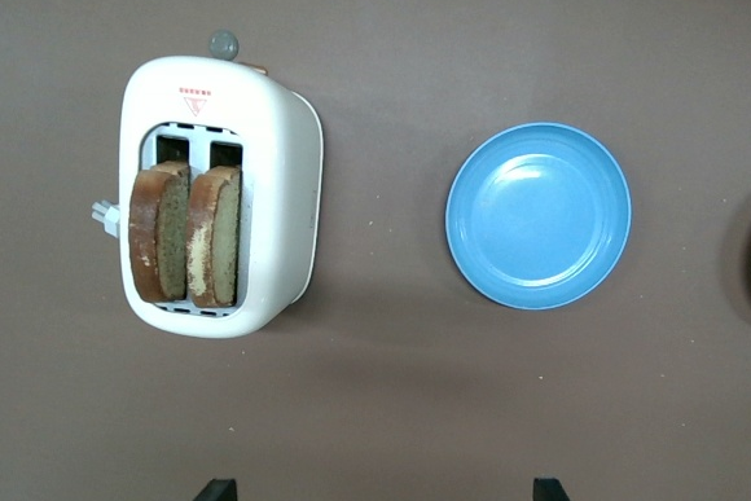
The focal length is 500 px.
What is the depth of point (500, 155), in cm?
52.9
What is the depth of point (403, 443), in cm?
61.6
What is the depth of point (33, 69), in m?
0.518
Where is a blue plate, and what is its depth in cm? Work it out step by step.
Location: (539, 197)
Opposite edges: (538, 123), (538, 308)
Apparent size = 308 − 123 = 185 px
Actual size ≈ 19.7 cm
Depth = focal length × actual size / apparent size = 500 × 19.7 / 185 = 53.2 cm
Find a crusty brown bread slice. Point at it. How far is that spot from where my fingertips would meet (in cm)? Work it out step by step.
Where the fingertips would meet: pixel (387, 488), depth ≈ 16.4 cm
Crusty brown bread slice: pixel (159, 190), depth ≈ 35.0 cm
Forward = object depth − fingertip depth = 35.0 − 16.4 = 18.6 cm
Right of the fingertips ≈ -17.1 cm
Down from the fingertips ≈ -13.8 cm
Total distance = √(forward² + right² + down²) = √(18.6² + (-17.1)² + (-13.8)²) = 28.8 cm
